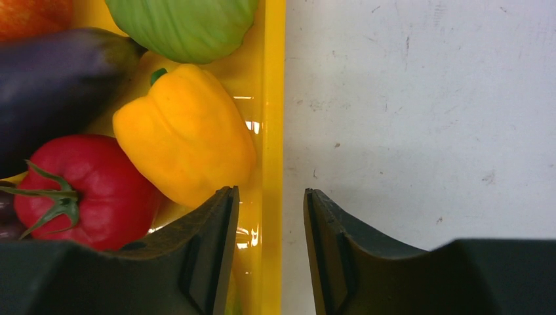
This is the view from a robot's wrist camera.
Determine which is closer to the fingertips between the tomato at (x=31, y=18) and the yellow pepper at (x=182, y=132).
yellow pepper
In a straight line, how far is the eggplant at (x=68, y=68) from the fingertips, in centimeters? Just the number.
14.1
